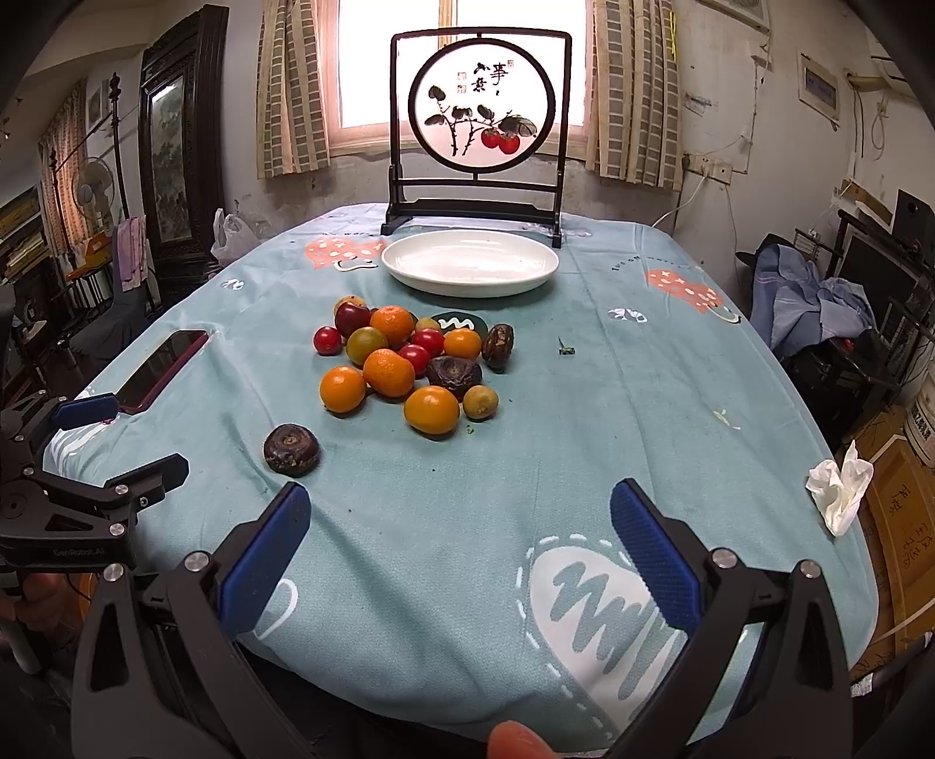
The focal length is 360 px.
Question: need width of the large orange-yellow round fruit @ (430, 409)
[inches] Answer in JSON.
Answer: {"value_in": 1.7}

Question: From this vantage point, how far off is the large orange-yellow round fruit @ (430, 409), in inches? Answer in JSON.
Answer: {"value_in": 10.3}

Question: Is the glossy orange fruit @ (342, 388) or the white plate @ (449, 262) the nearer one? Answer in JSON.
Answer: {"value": "glossy orange fruit"}

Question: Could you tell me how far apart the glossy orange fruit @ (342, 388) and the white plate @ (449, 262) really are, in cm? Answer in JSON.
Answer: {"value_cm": 33.3}

